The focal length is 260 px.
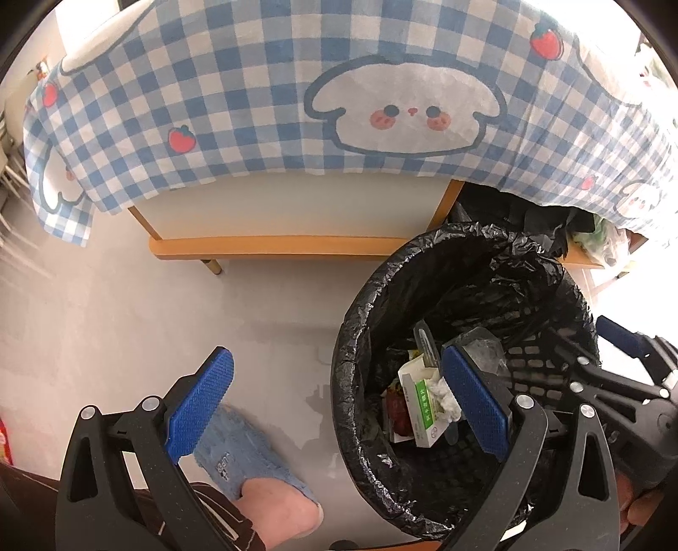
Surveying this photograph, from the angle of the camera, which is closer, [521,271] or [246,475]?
[521,271]

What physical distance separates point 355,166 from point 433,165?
2.34 inches

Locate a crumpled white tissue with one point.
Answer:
(445,396)

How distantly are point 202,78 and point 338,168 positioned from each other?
11.7 centimetres

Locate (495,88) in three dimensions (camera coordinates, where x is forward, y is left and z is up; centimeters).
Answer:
(10.3, -9.6, 11.4)

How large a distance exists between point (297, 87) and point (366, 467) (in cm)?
23.5

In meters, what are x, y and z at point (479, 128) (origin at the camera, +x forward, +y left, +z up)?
(0.134, -0.096, 0.100)

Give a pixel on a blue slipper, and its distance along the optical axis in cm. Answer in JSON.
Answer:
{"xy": [250, 462], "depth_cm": 29.4}

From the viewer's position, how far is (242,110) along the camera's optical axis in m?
0.129

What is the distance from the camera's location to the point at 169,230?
0.298 m

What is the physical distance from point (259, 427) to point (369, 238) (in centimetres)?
34.7

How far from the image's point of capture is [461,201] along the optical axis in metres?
0.296

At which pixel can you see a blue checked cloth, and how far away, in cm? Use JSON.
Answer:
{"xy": [339, 106], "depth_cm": 13.1}

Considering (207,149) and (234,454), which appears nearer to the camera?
(207,149)

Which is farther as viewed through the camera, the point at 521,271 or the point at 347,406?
the point at 521,271

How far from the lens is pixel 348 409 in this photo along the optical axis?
15.3 cm

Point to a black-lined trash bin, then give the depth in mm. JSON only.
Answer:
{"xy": [369, 322], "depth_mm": 187}

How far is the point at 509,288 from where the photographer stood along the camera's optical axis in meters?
0.241

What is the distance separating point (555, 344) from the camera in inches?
8.36

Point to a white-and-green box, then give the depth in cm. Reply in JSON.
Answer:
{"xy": [422, 403], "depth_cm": 27.1}

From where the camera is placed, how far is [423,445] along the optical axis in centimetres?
26.4

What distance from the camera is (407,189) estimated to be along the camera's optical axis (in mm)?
239
